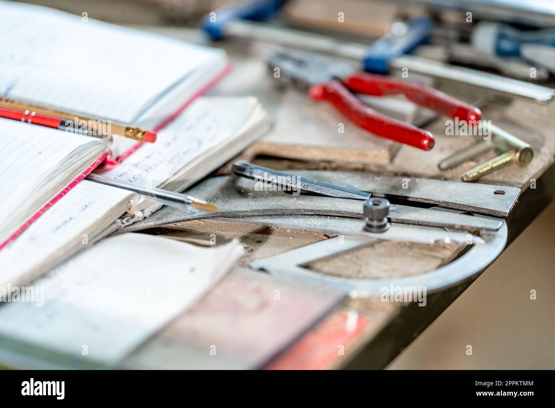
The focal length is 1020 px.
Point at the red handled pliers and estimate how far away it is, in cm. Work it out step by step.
Pixel: (366, 83)
Edges: (266, 60), (477, 120)
Span in the image = √((477 − 266)² + (120 − 60)²) = 219 px
Physical span ≈ 16.7 cm
Distance from the camera = focal length × physical span ÷ span in the image = 1020 × 16.7 ÷ 219 = 77.8 cm
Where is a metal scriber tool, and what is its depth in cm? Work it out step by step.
Pixel: (296, 181)
Edges: (231, 167), (369, 197)
Span in the image = √((369 − 231)² + (197 − 167)²) = 141 px
Physical span ≈ 9.2 cm
Distance from the camera = focal length × physical span ÷ span in the image = 1020 × 9.2 ÷ 141 = 66.6 cm
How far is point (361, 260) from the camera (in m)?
0.611
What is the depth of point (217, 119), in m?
0.757
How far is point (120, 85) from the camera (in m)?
0.762
